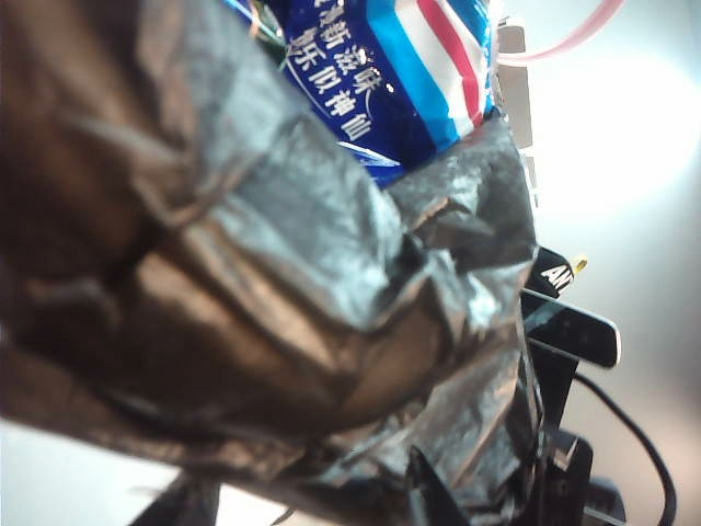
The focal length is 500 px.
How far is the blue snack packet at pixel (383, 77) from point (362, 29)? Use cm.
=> 1.7 cm
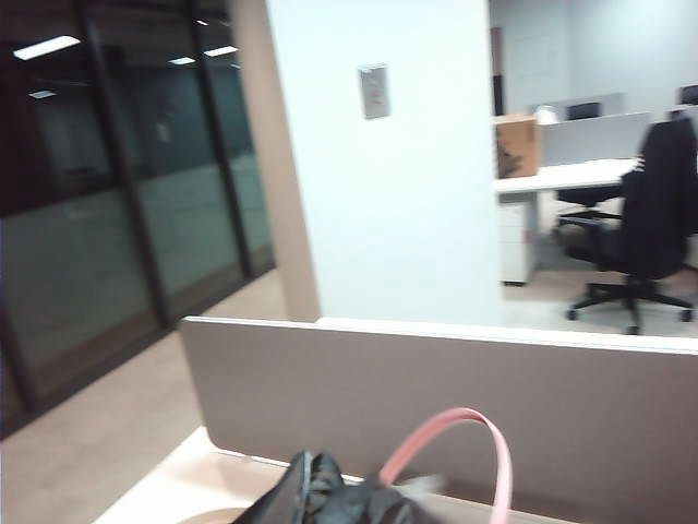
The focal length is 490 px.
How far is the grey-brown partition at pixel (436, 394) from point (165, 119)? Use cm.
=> 355.3 cm
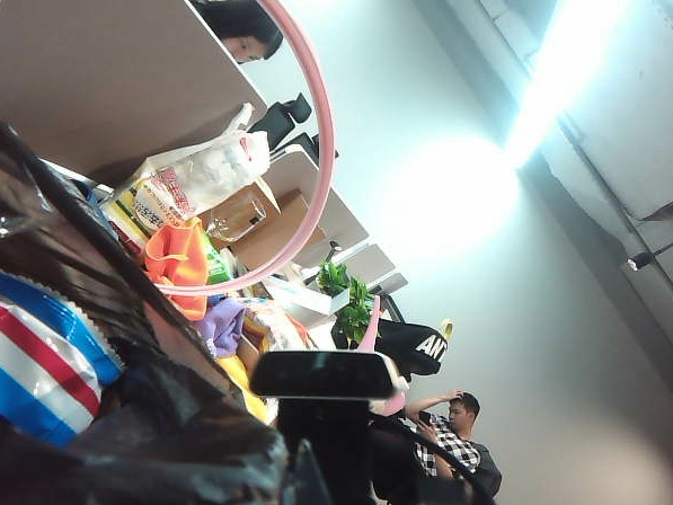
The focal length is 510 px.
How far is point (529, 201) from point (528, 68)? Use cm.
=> 129.7 cm
